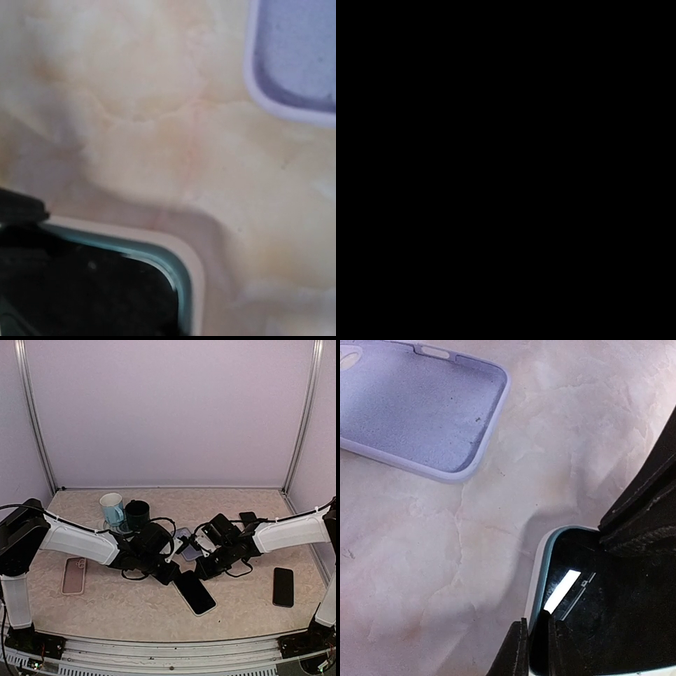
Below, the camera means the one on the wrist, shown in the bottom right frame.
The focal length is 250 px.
Left or right of the claw is the empty case at pixel (408, 403)? -> left
Advance the TCP 0.08 m along its approach direction: would it remain short of the empty case at pixel (408, 403)? -> no
Does the robot need to move its hand up or down, as its camera sees things, to point at the empty case at pixel (408, 403)? -> up
